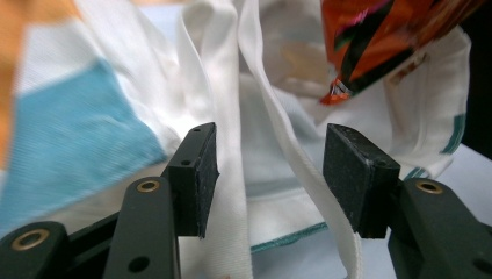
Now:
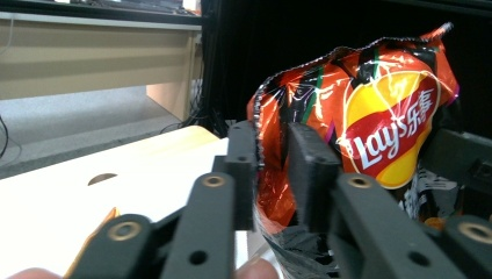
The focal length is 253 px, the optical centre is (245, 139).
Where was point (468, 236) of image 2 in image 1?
on the gripper
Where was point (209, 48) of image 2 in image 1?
out of view
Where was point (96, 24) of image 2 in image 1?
out of view
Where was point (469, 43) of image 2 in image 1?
out of view
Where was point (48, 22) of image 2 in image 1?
out of view
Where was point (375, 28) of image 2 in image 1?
out of view
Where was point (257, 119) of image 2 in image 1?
moved
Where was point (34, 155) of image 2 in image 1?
out of view
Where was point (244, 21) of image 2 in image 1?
out of view
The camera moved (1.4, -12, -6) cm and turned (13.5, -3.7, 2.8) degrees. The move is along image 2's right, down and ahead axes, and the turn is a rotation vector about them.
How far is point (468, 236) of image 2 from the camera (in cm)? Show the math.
In image 1: it moves with the camera, so can't triangulate
Depth ~ 5.5 cm
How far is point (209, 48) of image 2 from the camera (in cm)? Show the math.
In image 1: out of view, so can't triangulate
Depth ~ 139.6 cm
